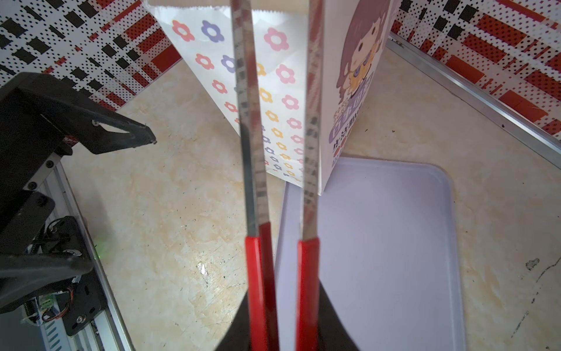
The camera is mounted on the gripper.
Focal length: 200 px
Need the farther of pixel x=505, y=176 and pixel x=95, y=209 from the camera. Pixel x=95, y=209
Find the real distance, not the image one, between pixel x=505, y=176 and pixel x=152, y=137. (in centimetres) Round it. 50 cm
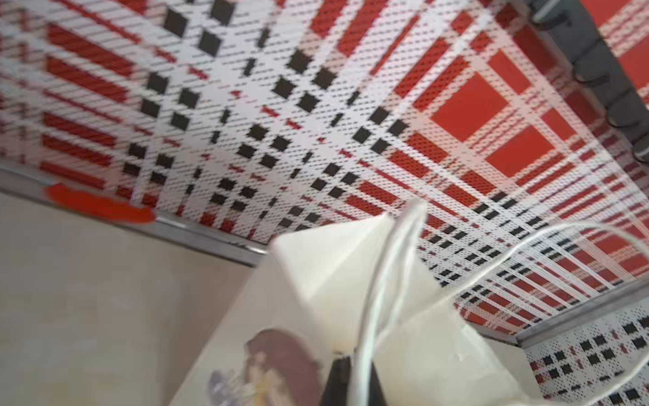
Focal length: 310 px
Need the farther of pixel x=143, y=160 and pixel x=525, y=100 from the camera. Pixel x=143, y=160
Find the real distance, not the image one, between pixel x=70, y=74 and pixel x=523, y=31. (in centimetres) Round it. 46 cm
